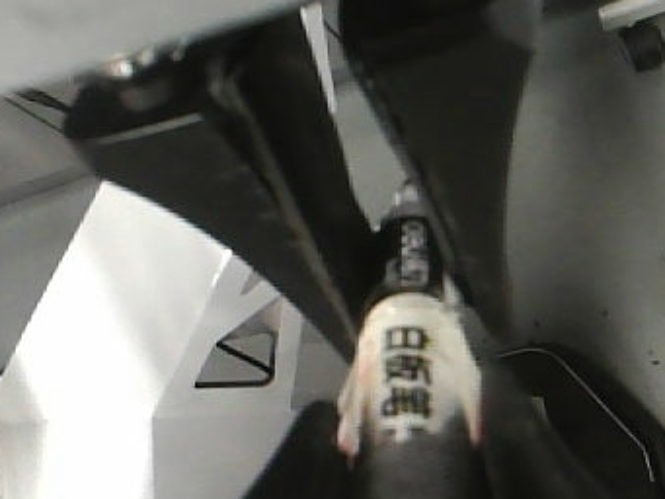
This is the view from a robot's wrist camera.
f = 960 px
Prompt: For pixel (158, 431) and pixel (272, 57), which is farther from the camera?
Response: pixel (158, 431)

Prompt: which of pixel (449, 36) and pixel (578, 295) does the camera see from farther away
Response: pixel (578, 295)

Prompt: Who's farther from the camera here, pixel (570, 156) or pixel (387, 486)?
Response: pixel (570, 156)

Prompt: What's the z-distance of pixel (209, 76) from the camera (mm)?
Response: roughly 120mm

